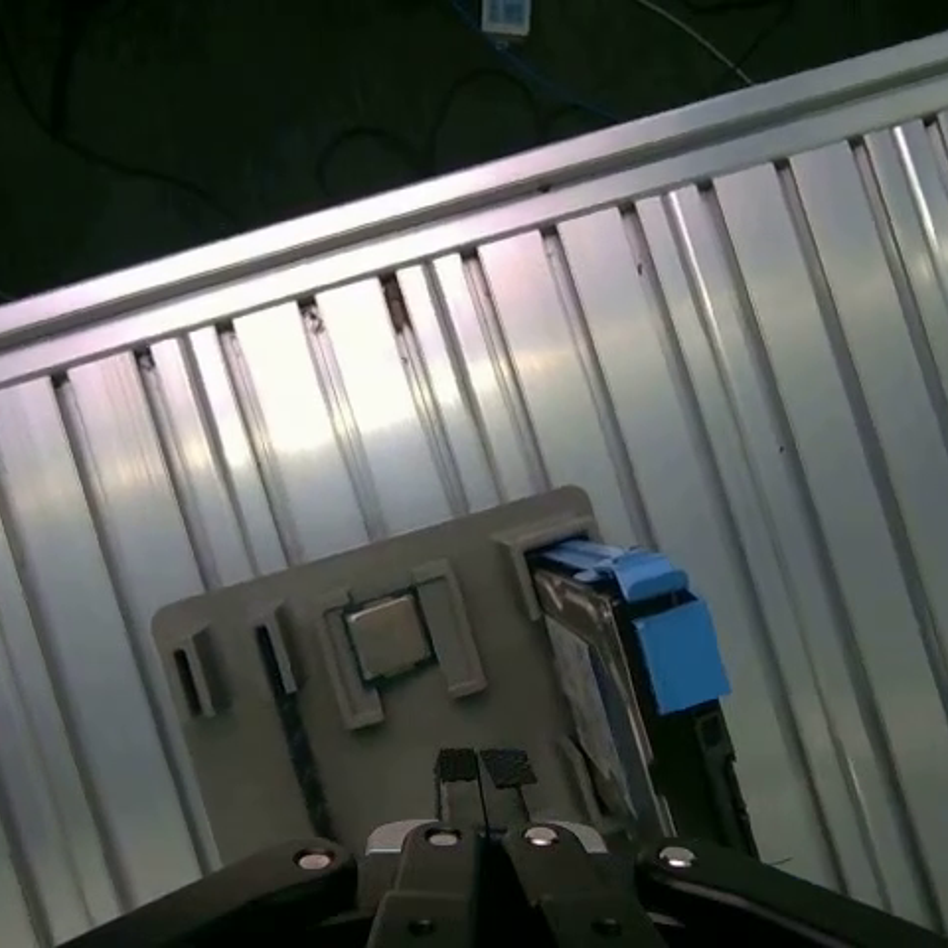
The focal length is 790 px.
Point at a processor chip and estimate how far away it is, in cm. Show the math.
Position in the image: (388, 636)
Edges: (377, 600), (399, 674)
Size in pixels = √((399 - 377)² + (674 - 600)²) = 77 px
Physical size ≈ 3.4 cm
Depth = focal length · physical size / size in pixels = 790 · 3.4 / 77 = 34.9 cm
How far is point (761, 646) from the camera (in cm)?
37.2
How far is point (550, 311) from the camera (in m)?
0.372
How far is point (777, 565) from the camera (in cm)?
37.4
